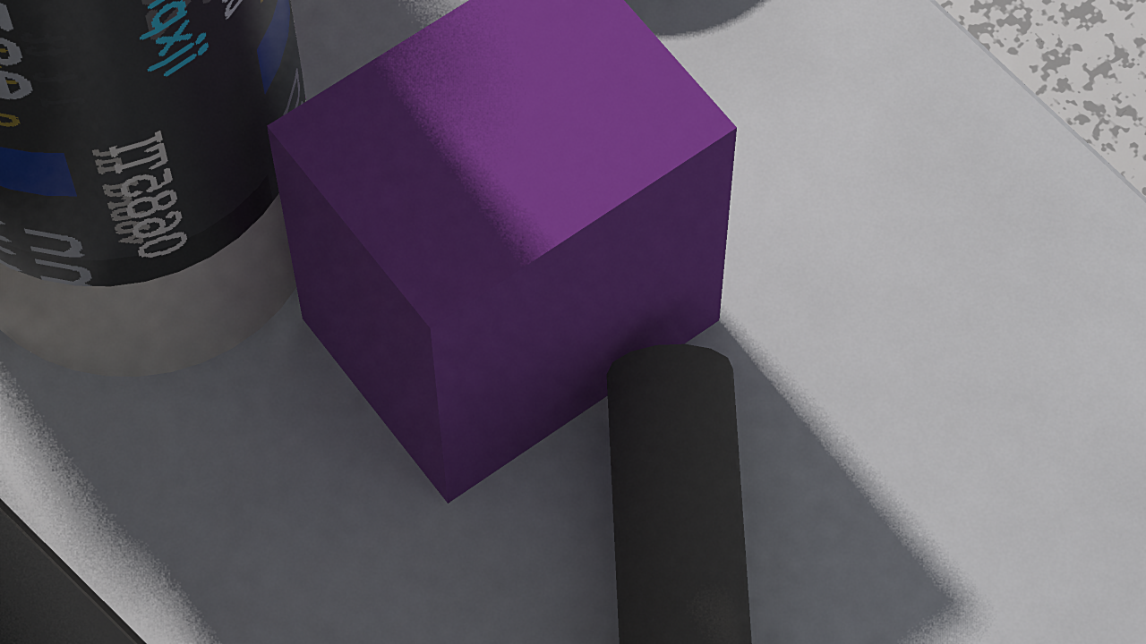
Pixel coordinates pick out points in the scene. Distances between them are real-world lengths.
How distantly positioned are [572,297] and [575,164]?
0.093 feet

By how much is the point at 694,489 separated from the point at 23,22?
0.524ft

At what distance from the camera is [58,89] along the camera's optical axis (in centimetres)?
51.1

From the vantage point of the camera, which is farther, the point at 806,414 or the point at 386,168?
the point at 806,414

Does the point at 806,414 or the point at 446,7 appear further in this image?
the point at 446,7

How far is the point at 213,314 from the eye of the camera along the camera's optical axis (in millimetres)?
598

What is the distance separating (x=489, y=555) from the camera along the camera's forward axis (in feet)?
1.946

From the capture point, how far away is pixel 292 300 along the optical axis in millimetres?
619

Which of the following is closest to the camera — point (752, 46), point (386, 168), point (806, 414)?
point (386, 168)

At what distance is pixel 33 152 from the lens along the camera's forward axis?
52.9 centimetres

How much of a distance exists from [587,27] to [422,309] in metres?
0.065

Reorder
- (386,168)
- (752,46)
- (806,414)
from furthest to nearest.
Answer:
(752,46) > (806,414) > (386,168)

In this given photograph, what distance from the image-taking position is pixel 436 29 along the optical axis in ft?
1.824

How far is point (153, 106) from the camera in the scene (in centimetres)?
52.4

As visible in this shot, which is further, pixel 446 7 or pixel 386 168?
pixel 446 7

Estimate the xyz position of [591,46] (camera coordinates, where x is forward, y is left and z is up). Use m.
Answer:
(0.554, -0.003, 0.051)

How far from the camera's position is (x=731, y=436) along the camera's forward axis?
58.4 centimetres

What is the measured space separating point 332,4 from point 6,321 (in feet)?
0.335

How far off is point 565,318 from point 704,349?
0.036m

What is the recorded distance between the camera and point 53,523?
1.957ft

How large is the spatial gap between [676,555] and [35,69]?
0.152m

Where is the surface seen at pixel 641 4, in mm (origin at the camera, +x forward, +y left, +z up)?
(650, -15, 68)

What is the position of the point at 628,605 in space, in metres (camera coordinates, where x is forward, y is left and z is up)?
(0.568, -0.010, -0.053)
